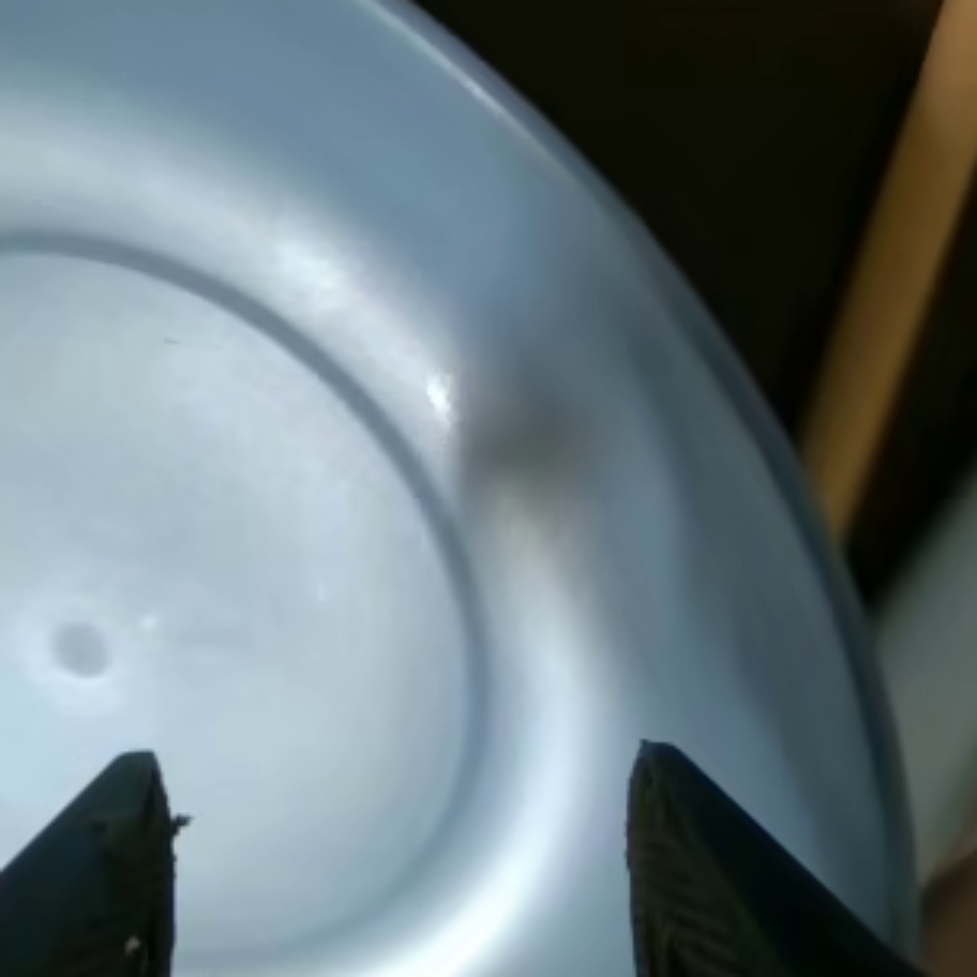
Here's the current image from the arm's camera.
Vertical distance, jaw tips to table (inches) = 2
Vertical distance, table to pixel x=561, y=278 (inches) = 0
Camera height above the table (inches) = 5
